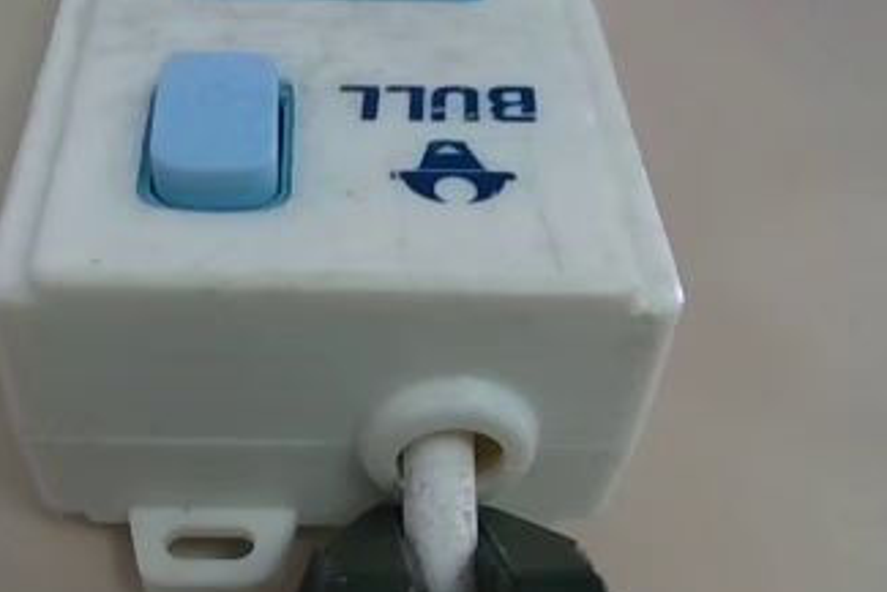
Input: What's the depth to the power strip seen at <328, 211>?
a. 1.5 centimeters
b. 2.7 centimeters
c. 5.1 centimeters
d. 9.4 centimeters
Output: d. 9.4 centimeters
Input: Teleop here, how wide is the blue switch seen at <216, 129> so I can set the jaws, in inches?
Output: 0.5 inches
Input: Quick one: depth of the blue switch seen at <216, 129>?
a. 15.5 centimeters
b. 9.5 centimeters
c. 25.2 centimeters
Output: b. 9.5 centimeters
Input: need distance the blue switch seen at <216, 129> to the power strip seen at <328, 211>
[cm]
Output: 1.2 centimeters
